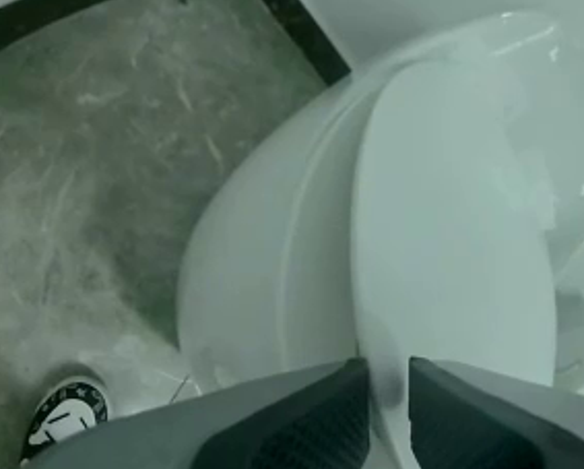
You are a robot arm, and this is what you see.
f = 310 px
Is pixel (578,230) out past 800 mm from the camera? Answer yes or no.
No.
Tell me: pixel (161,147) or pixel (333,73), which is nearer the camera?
pixel (161,147)
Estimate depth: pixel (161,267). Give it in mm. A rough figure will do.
523
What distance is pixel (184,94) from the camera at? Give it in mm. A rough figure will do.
583
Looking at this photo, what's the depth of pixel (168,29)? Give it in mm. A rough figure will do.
576
